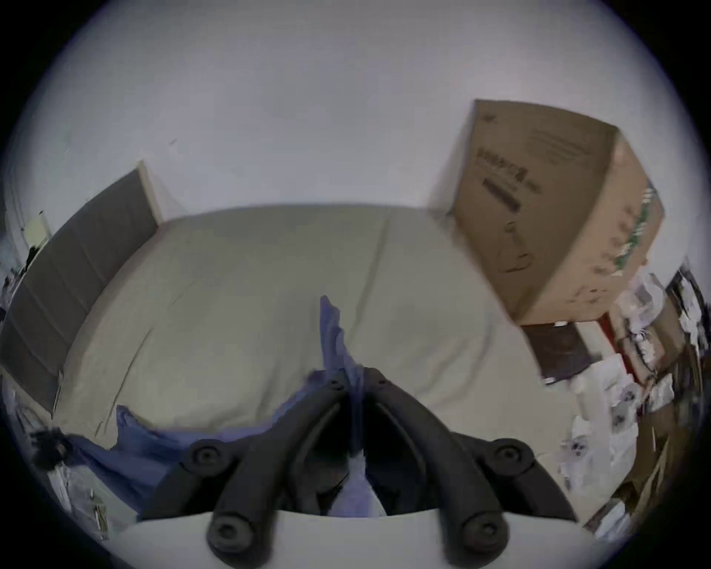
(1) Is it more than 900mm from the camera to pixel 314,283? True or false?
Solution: false
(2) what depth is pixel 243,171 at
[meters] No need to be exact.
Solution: ~0.72m
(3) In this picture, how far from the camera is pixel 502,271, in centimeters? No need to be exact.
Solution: ~48cm
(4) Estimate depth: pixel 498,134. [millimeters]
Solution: ~422mm
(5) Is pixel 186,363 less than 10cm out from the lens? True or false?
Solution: false
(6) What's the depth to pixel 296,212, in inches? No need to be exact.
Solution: ~30in
